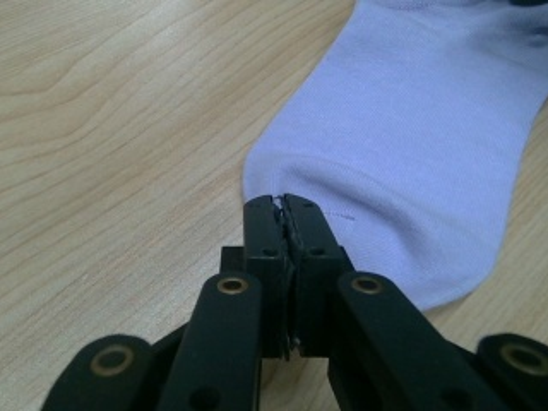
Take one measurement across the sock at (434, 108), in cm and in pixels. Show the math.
True size ≈ 8.2 cm
Edges: (333, 45), (517, 160)
Apparent size = √((517 - 333)² + (160 - 45)²) = 217 px
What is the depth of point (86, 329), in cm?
10.1
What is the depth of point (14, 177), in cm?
12.2
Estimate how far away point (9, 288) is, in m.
0.10
